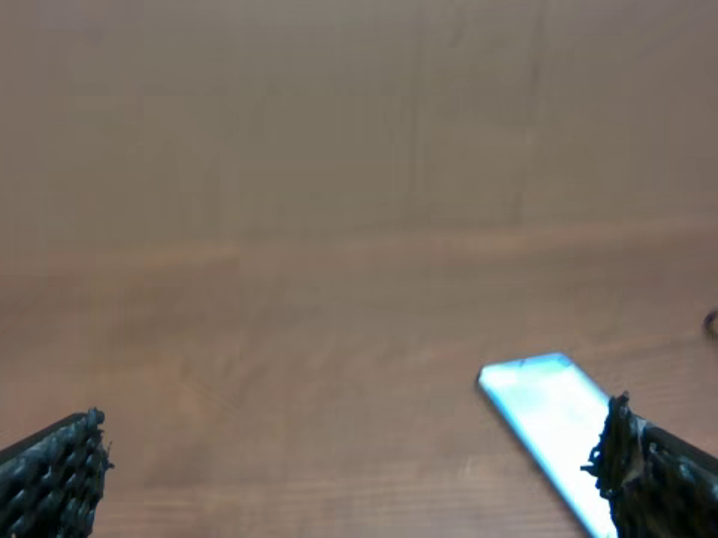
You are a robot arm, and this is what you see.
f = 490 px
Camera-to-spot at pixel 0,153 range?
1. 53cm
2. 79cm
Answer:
1
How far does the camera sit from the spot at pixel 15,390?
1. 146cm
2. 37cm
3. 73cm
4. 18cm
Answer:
2
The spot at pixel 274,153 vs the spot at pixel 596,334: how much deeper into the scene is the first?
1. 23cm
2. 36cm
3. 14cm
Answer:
3
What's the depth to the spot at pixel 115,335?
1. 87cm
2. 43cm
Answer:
2
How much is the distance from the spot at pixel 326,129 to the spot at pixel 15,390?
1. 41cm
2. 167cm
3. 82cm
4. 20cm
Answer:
1
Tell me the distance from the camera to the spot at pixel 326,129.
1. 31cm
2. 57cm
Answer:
2
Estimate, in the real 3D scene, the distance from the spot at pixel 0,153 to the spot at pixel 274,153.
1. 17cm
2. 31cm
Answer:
2
